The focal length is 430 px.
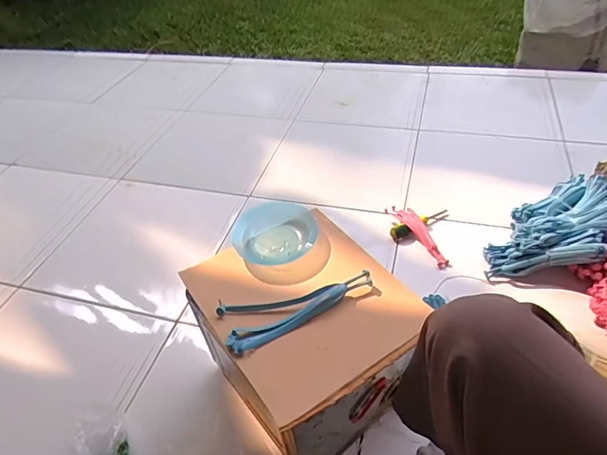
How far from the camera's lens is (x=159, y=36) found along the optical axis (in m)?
2.36

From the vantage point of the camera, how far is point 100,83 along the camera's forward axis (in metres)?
1.61

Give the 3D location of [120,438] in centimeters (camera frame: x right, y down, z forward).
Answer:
(-28.6, 33.0, 67.8)

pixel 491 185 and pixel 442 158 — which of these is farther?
pixel 442 158

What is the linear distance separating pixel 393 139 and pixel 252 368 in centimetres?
94.3

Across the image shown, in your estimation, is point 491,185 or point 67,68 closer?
point 491,185

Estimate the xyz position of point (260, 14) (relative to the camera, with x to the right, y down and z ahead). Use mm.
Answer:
(-249, -1238, 2522)

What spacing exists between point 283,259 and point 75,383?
1.562ft

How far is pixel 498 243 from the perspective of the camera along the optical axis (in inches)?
34.93

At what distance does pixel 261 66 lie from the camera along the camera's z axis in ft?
5.36

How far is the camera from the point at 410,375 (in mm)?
509

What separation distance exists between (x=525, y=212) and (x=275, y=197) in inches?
23.30

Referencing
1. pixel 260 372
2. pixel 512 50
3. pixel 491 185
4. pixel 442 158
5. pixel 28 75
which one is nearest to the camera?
pixel 260 372

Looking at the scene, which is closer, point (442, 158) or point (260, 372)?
point (260, 372)

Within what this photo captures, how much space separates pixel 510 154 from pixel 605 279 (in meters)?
0.55

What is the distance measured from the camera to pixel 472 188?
1089mm

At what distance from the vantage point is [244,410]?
705 mm

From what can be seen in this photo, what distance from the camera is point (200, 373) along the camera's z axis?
2.605 ft

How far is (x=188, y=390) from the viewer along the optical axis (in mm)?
762

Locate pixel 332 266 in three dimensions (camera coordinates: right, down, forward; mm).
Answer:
(40, 55, 610)

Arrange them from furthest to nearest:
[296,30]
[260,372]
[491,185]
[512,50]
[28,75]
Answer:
1. [296,30]
2. [512,50]
3. [28,75]
4. [491,185]
5. [260,372]

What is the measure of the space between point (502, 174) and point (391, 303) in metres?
0.92

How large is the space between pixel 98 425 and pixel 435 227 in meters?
0.74
